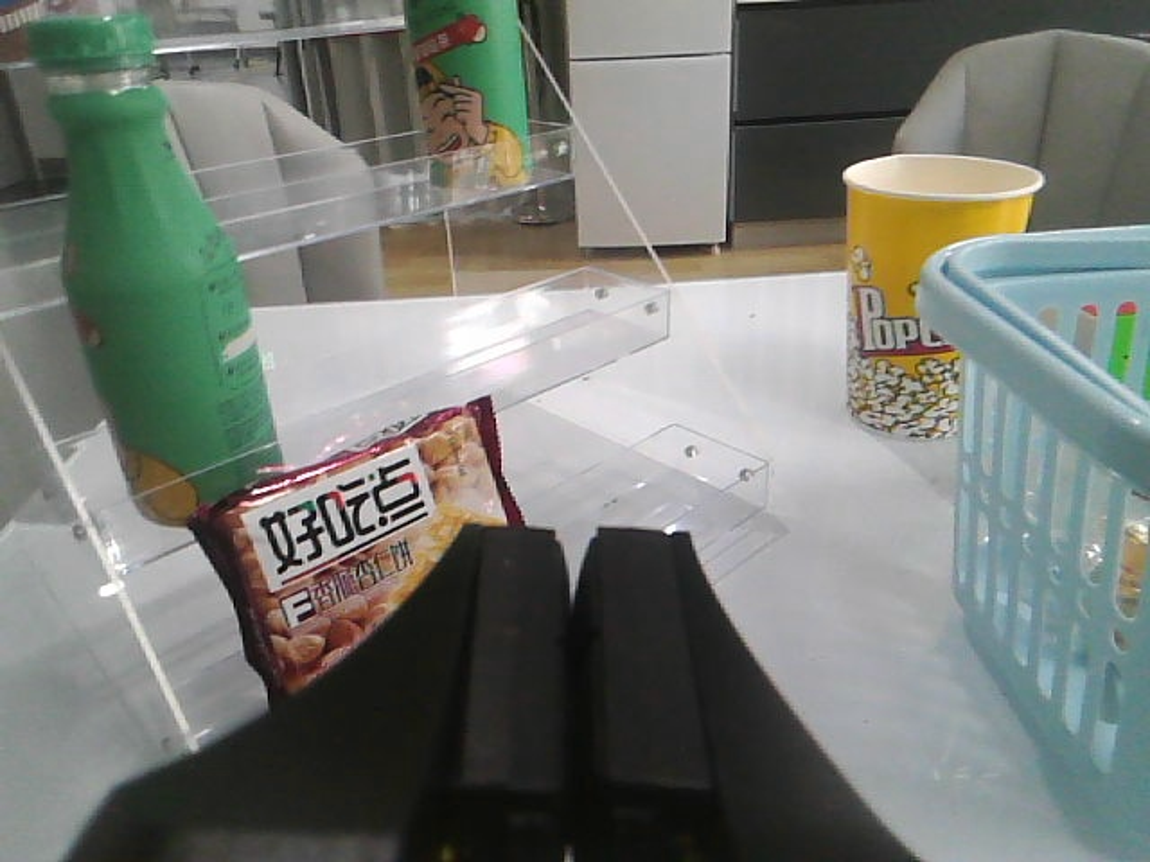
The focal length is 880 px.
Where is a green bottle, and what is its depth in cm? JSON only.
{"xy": [153, 277], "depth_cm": 33.6}
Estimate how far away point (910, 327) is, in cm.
58.0
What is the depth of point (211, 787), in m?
0.066
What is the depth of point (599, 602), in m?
0.097
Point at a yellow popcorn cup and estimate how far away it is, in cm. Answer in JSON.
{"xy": [911, 205], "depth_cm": 53.8}
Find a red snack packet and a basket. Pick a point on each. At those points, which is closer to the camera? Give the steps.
Red snack packet: pixel (317, 548), depth ≈ 36.3 cm
Basket: pixel (1075, 404), depth ≈ 27.8 cm
Comparison: 27.8 < 36.3
Closer to the camera: basket
